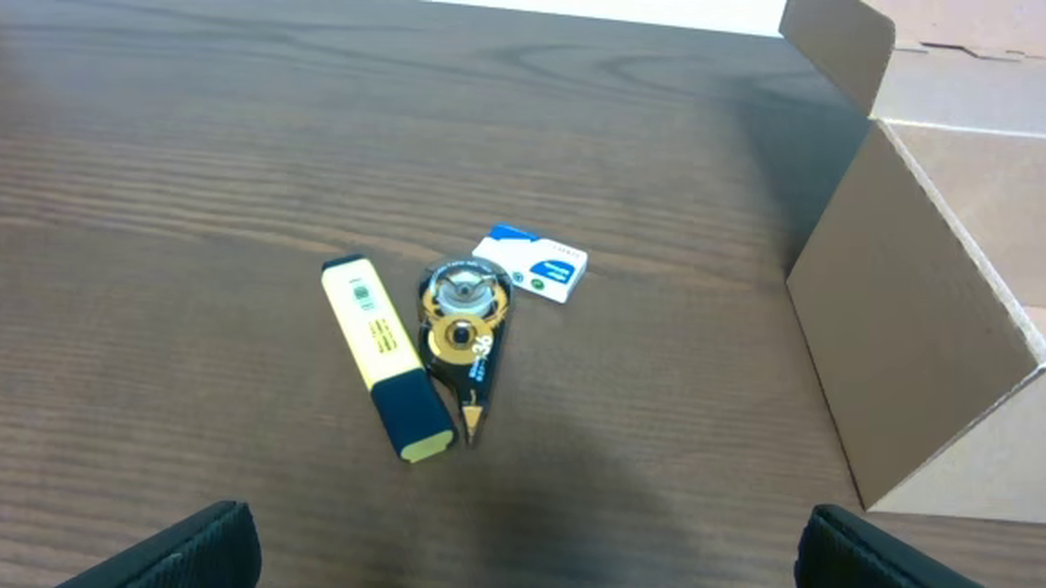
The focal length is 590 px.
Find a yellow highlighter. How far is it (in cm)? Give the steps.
Pixel: (416, 418)
Edge pixels: (360, 368), (411, 343)
Apparent size = √((411 − 360)² + (368 − 343)²) = 57 px
Actual size ≈ 2.4 cm
Distance = focal length × actual size ÷ apparent size = 590 × 2.4 ÷ 57 = 24.8 cm
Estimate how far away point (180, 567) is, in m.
0.08
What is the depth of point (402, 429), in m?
0.23
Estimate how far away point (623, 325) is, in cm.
29.5
